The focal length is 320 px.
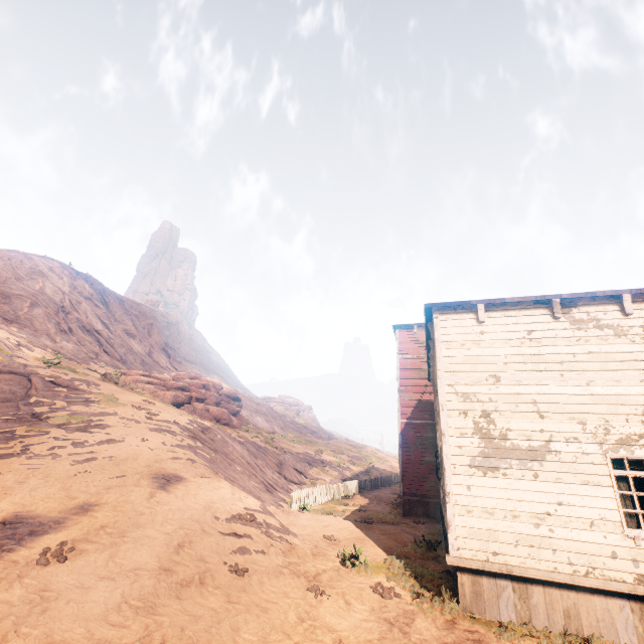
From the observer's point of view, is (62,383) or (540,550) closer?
(540,550)

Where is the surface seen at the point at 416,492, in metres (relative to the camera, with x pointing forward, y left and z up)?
(17.72, -5.18, -9.39)

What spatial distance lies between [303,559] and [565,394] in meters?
8.28

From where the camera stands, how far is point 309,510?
55.8ft

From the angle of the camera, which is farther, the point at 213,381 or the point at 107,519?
the point at 213,381

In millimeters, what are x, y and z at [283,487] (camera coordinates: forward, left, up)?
(21641, 2604, -11125)

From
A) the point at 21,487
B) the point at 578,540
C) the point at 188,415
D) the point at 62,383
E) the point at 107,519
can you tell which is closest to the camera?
the point at 578,540

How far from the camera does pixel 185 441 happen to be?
15875mm

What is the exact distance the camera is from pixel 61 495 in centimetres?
894

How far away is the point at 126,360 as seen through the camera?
37.7 m

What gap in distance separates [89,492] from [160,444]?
15.8 ft

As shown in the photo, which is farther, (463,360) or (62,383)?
(62,383)

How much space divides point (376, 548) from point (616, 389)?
8847 mm

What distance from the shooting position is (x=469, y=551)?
7.12 meters

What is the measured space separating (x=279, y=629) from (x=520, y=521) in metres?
5.38

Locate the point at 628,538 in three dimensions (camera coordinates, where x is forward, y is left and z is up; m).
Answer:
(6.45, -6.14, -4.34)

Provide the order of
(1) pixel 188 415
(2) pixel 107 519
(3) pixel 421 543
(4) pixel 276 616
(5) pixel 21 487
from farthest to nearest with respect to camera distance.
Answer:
(1) pixel 188 415 → (3) pixel 421 543 → (5) pixel 21 487 → (2) pixel 107 519 → (4) pixel 276 616

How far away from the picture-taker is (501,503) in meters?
7.27

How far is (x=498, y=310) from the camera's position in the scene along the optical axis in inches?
349

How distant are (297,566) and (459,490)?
4.83 m

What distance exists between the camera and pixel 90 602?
531cm

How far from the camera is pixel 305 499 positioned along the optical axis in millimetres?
18109

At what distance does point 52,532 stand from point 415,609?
8234 millimetres
